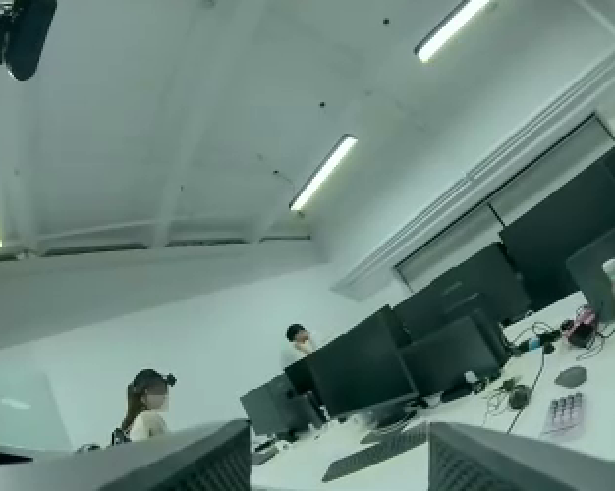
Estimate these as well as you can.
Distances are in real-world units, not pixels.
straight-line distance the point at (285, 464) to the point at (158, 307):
2.34 m
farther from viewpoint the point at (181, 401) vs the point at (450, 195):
The point at (450, 195)
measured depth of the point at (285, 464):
1.25 m
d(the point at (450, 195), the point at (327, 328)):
2.34 m
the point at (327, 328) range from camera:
3.88 m
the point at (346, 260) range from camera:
4.47 m
